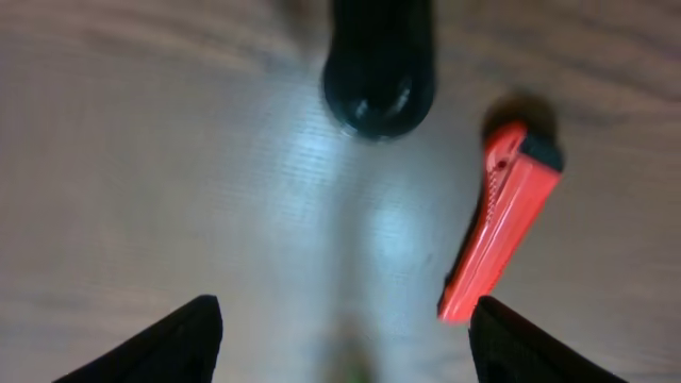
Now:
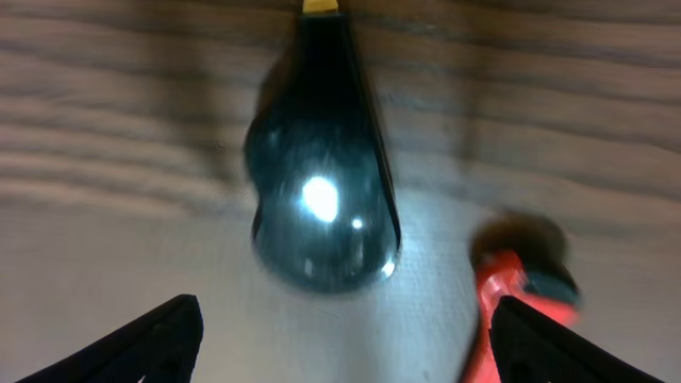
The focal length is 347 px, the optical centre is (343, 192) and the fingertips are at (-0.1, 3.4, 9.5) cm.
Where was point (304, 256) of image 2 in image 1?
[362, 97]
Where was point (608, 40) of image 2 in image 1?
out of view
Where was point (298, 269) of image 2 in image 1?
[354, 109]
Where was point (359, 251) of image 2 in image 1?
[403, 95]
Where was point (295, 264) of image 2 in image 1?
[352, 103]
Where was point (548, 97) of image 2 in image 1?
out of view
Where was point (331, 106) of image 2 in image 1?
out of view
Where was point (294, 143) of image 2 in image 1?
out of view
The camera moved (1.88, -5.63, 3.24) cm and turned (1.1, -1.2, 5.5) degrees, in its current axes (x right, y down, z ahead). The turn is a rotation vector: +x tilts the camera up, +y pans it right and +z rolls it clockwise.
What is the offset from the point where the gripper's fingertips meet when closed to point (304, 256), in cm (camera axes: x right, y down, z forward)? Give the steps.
In image 1: (362, 97)
Lens distortion: small
With the camera's turn undone = (362, 97) rotated by (-1.1, 1.2, -5.5) degrees = (360, 102)
Parallax in y = 102 - 256 = -154 px
Pixels from centre = 102 - 192 = -90 px
Depth = (focal length * move down - pixels from centre * move ahead) / parallax = (347 * (-5.63) - (-90) * 3.24) / (-154) = (-1953.61 - (-291.6)) / (-154) = -1662.01 / (-154) = 10.8 cm
Right of the camera = (x - centre x) * depth / focal length = (304 - 343) * 10.8 / 347 = -1.2 cm
Down from the camera = (y - centre y) * depth / focal length = (256 - 192) * 10.8 / 347 = 2.0 cm
Offset = (right, down, depth) - fingertips = (-1.2, 2.0, 10.8) - (-0.1, 3.4, 9.5) = (-1.1, -1.4, 1.3) cm
If I closed now, would that point be between the fingertips? no
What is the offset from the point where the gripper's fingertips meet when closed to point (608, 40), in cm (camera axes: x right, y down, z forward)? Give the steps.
In image 1: out of view, so can't triangulate
Depth by eye: about 8.8 cm
Right of the camera = (x - centre x) * depth / focal length = (608 - 343) * 8.8 / 347 = 6.7 cm
Down from the camera = (y - centre y) * depth / focal length = (40 - 192) * 8.8 / 347 = -3.9 cm
Offset = (right, down, depth) - fingertips = (6.7, -3.9, 8.8) - (-0.1, 3.4, 9.5) = (6.8, -7.3, -0.7) cm
If I closed now, would that point be between the fingertips? no
